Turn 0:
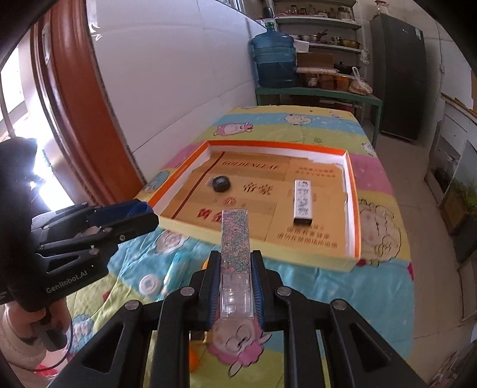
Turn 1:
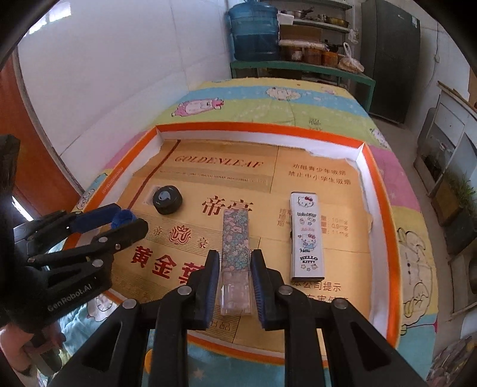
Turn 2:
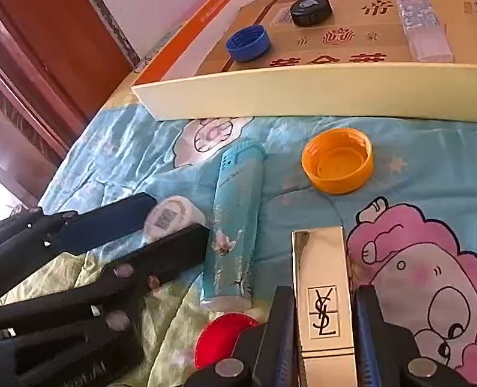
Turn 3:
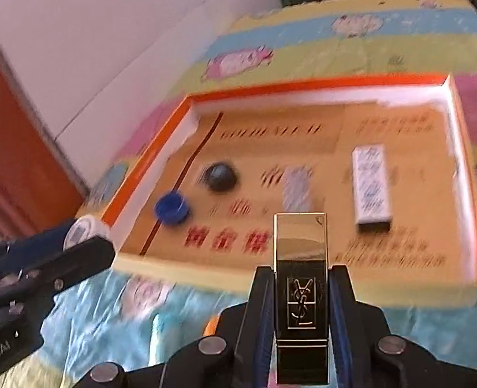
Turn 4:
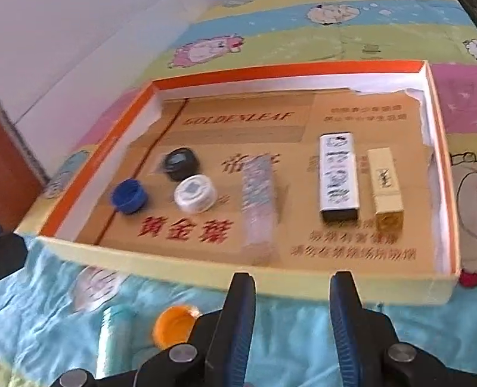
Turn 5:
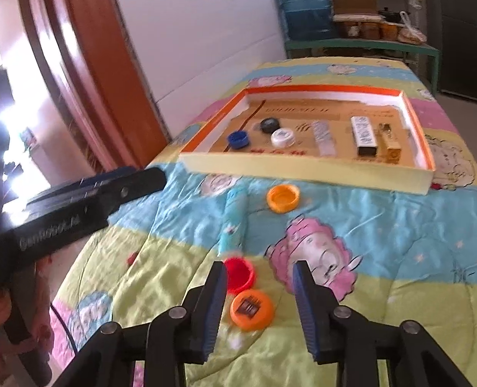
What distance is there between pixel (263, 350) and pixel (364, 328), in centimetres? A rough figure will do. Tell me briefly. I'd say 10 centimeters.
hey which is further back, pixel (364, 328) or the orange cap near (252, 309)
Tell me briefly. The orange cap near (252, 309), by depth.
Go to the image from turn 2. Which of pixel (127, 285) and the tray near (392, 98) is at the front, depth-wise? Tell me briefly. It's pixel (127, 285).
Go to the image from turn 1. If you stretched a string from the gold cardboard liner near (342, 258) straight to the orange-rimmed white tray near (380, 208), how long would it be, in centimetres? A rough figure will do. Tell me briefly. Roughly 6 centimeters in a straight line.
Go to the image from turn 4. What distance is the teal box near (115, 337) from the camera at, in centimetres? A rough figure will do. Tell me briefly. 21 centimeters.
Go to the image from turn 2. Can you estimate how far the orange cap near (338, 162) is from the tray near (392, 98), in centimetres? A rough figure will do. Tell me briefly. Close to 4 centimeters.
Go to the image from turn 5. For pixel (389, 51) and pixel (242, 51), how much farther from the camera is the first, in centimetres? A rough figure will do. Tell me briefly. About 78 centimeters further away.
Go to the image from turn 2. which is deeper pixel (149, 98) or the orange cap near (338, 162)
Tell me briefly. I think pixel (149, 98).
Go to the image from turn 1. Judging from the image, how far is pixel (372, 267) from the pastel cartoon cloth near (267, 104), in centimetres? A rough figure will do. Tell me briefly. Best guess: 34 centimeters.
